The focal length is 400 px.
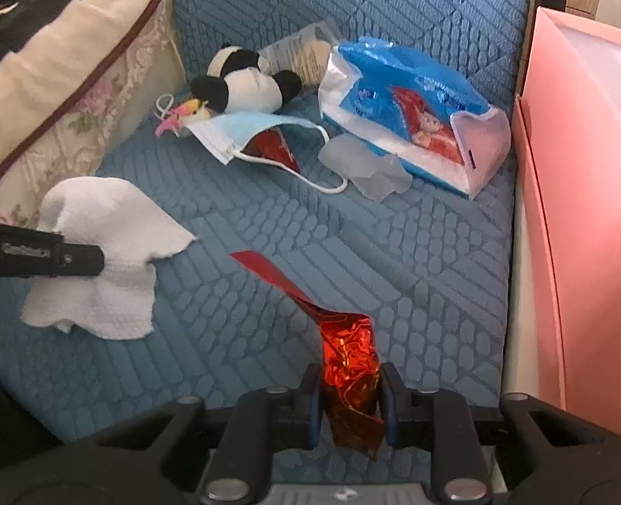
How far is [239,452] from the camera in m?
0.065

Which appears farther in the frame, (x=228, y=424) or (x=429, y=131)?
(x=429, y=131)

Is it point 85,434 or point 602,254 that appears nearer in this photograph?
point 602,254

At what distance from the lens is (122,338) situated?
0.702ft

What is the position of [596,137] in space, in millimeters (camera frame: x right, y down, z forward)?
(118, -51, 134)

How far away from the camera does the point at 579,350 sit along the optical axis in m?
0.132

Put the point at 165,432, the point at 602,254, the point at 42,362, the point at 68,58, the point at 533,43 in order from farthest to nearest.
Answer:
the point at 68,58 > the point at 533,43 > the point at 42,362 > the point at 602,254 > the point at 165,432

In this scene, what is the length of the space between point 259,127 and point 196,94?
0.307ft

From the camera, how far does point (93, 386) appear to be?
19.7 cm

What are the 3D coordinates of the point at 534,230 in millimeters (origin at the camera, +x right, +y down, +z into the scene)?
(133, -15, 216)

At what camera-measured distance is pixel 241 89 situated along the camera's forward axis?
322 mm

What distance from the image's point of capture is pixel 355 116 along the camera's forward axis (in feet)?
0.967

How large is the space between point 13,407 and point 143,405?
0.107 meters

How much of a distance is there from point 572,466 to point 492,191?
24.2 cm

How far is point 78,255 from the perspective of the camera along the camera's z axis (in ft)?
0.652

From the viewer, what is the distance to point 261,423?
77 millimetres

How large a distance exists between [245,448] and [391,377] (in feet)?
0.181

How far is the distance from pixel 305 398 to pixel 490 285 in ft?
0.522

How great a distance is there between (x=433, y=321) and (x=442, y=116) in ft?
0.466

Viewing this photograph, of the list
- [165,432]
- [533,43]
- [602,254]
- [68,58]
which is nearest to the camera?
[165,432]

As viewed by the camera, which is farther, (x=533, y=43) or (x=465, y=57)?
(x=465, y=57)

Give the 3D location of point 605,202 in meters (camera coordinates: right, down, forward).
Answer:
(0.112, -0.021, 0.124)

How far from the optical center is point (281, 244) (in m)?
0.252
